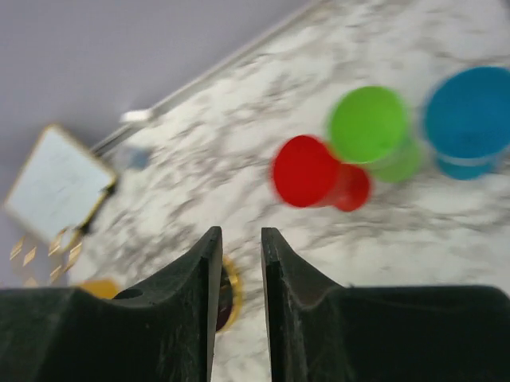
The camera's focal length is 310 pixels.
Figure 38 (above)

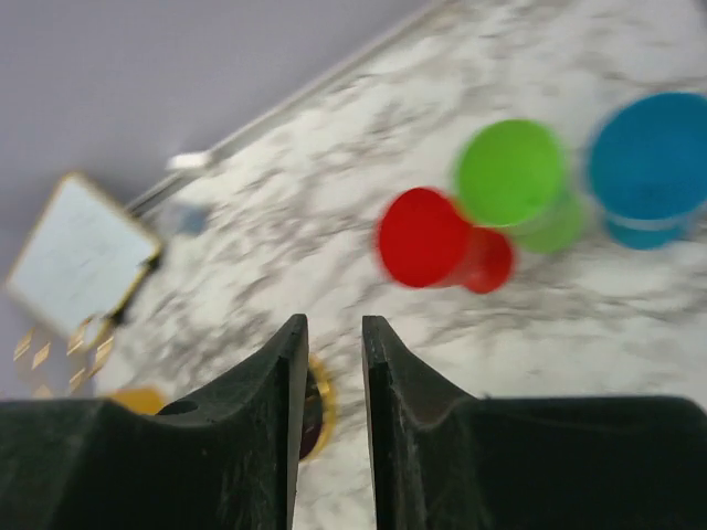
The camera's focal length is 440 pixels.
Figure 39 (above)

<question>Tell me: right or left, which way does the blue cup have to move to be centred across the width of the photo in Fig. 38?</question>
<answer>left</answer>
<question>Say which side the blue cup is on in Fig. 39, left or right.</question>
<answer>right</answer>
